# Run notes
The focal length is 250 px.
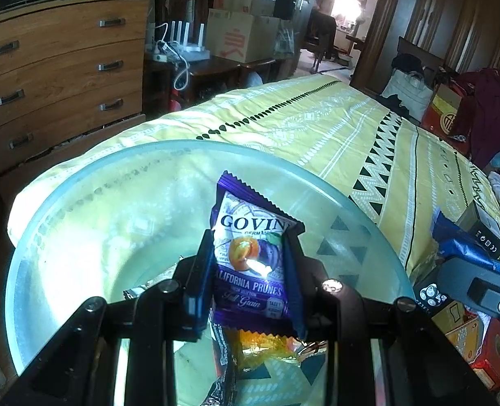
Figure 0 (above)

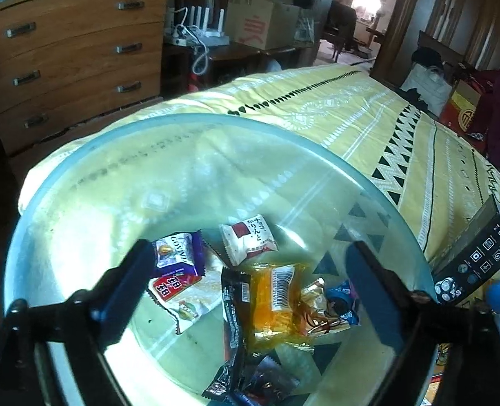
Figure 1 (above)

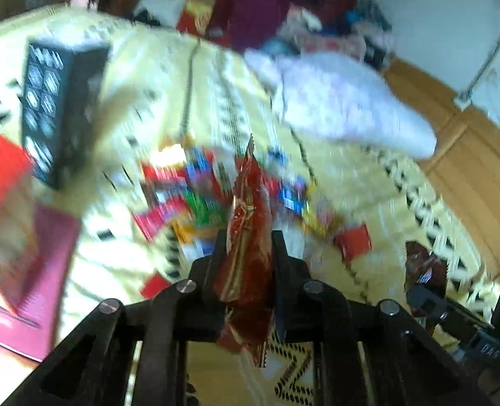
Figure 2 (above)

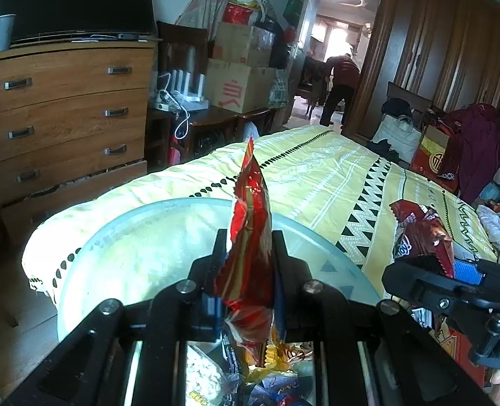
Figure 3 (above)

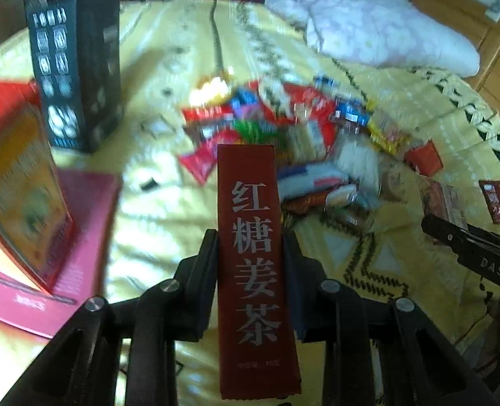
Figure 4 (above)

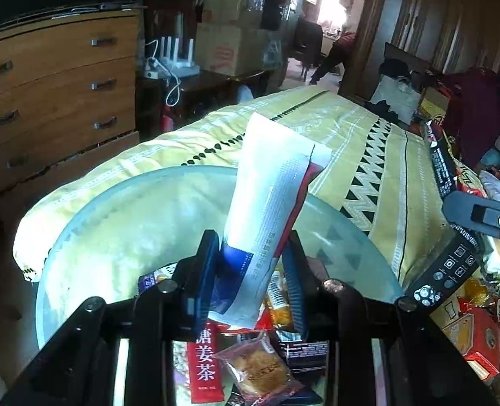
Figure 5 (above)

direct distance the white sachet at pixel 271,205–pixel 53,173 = 104.6 centimeters
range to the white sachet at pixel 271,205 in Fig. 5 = 10.3 centimeters
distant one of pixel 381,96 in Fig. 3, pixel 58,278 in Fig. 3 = pixel 381,96 in Fig. 3
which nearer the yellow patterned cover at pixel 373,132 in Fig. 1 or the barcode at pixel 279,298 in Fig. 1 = the barcode
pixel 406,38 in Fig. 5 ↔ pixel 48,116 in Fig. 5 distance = 231.5 centimeters
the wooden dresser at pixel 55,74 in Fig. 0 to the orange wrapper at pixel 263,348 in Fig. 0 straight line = 98.5 centimeters
